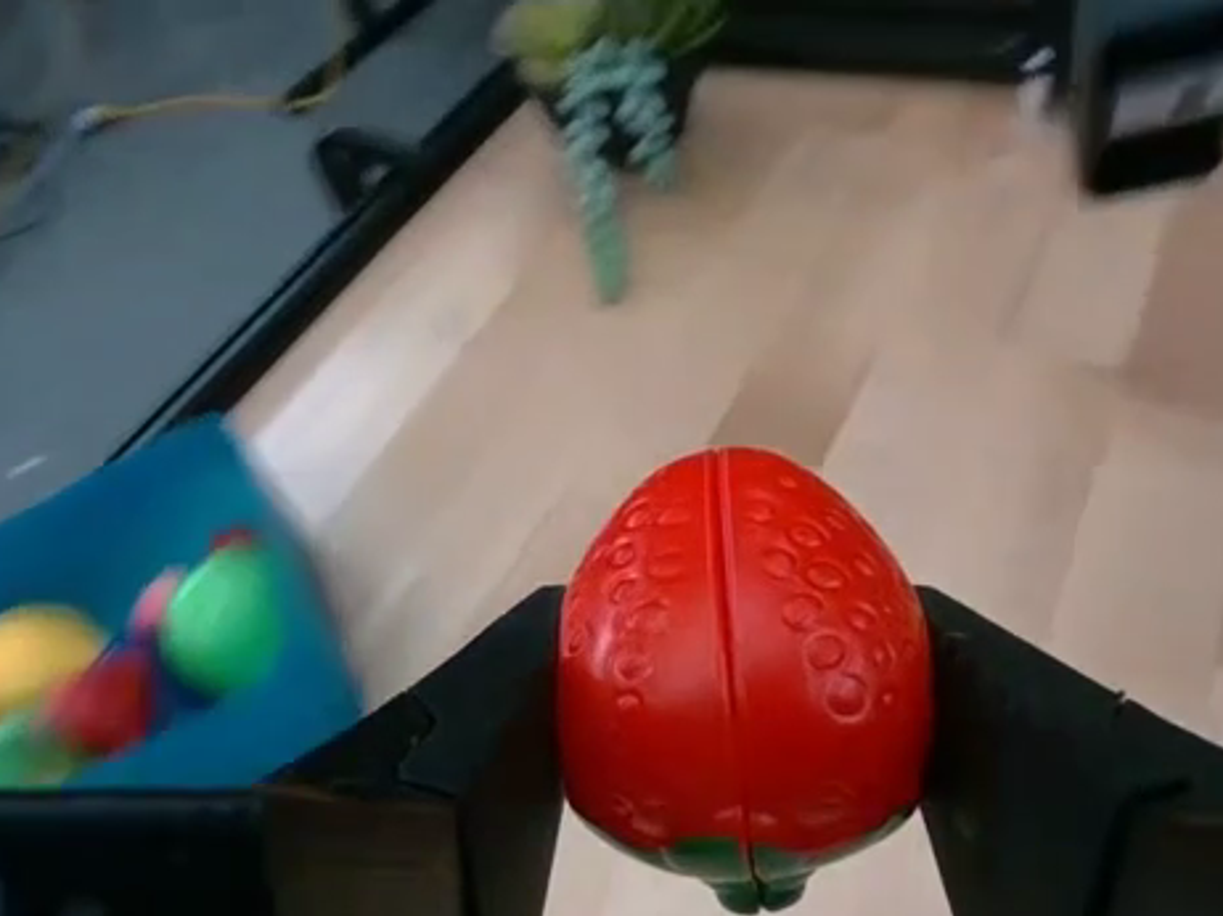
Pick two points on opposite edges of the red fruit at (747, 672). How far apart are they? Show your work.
Real size: about 3.8 cm
Endpoints: (705, 844), (799, 469)
Apparent size = sqrt((799 - 705)^2 + (844 - 469)^2) = 387 px
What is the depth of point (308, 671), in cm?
26.0
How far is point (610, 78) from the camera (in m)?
0.416
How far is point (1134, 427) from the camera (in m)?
0.310
